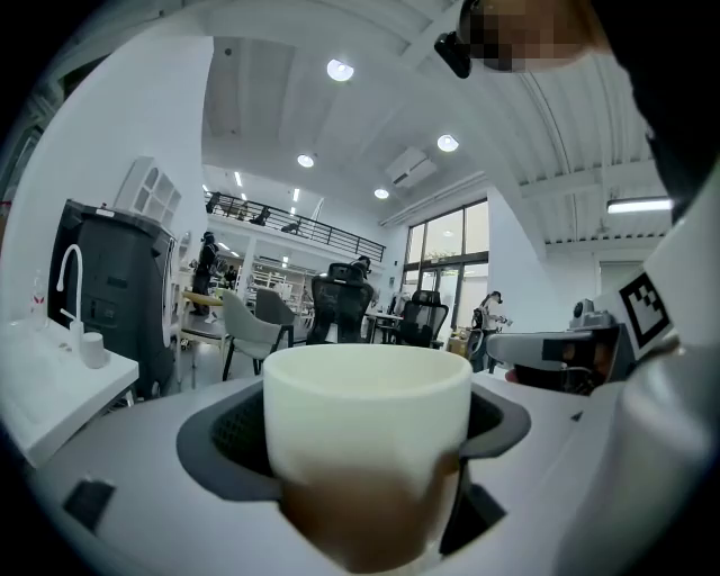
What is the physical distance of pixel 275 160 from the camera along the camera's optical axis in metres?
4.804

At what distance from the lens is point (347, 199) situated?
245.95 inches

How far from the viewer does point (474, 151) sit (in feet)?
3.619

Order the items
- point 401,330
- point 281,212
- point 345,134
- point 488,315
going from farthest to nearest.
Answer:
point 281,212
point 345,134
point 488,315
point 401,330

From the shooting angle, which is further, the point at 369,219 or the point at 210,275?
the point at 369,219

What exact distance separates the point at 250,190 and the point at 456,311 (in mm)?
8479

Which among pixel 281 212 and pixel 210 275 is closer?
pixel 210 275

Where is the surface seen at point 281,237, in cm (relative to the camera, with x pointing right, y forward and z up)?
(-276.7, 546.5, 181.8)

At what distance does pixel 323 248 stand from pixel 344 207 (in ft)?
6.701

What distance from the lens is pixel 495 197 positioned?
11.032ft

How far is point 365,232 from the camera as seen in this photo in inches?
269.24

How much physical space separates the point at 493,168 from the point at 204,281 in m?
4.603

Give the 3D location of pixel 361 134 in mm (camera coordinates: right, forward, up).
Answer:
(5, 3906, 4509)

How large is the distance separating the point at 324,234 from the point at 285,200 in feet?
8.014

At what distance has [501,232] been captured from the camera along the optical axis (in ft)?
10.496

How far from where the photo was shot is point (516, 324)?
8.577ft

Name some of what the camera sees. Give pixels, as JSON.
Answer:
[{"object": "mug", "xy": [367, 434]}]

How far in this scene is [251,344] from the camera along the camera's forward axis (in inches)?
36.07
